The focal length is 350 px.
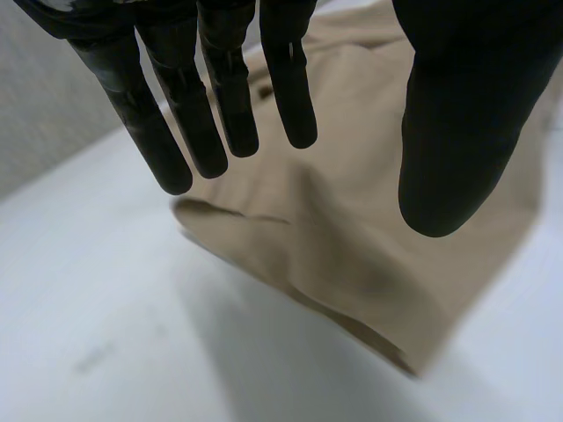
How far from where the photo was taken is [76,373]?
0.222 m

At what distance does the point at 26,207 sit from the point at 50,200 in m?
0.068

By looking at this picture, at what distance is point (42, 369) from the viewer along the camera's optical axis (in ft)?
0.769

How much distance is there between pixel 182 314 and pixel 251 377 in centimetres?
7.3

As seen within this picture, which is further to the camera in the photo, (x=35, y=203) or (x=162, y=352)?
(x=35, y=203)

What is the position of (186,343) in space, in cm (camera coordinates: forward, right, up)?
(21.2, -5.9, -8.0)

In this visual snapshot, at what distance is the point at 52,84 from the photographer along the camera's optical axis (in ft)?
2.027

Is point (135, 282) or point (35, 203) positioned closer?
point (135, 282)

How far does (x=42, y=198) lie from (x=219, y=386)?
0.537 meters

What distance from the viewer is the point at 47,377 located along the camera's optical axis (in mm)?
228

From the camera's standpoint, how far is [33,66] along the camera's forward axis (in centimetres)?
59.6

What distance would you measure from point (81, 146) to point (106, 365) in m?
0.585

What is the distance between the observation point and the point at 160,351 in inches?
8.40

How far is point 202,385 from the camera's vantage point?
188 mm

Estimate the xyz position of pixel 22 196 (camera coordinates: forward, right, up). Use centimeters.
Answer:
(62.5, -47.5, 3.2)

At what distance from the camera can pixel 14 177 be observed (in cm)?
63.8

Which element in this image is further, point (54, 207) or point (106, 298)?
point (54, 207)
